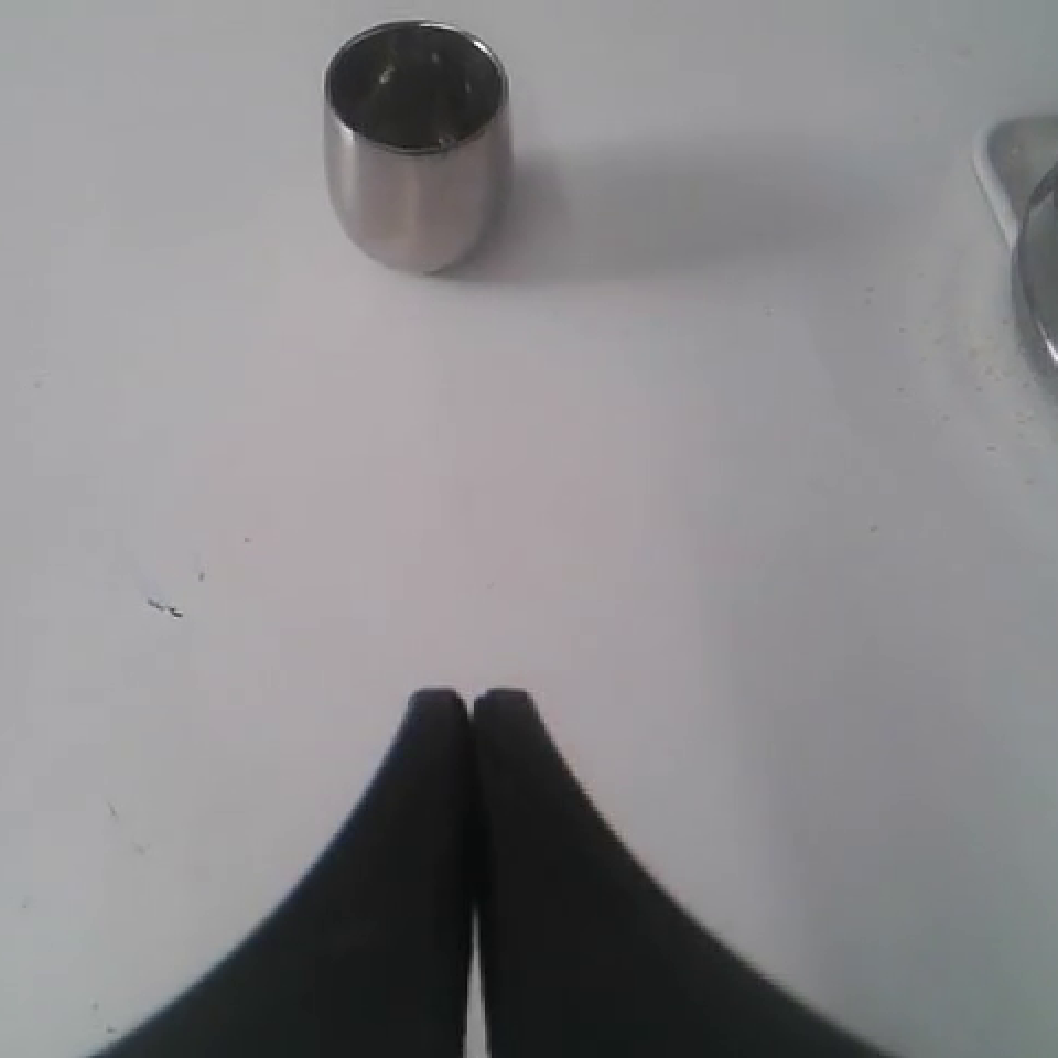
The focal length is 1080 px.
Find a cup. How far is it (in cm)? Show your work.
Position in the image: (415, 89)
Edges: (325, 147), (510, 147)
Apparent size = 510 − 325 = 185 px
Real size ≈ 7.0 cm
Distance = focal length × real size / apparent size = 1080 × 7.0 / 185 = 40.9 cm
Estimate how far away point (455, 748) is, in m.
0.100
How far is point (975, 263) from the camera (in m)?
0.460
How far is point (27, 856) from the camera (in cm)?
34.3
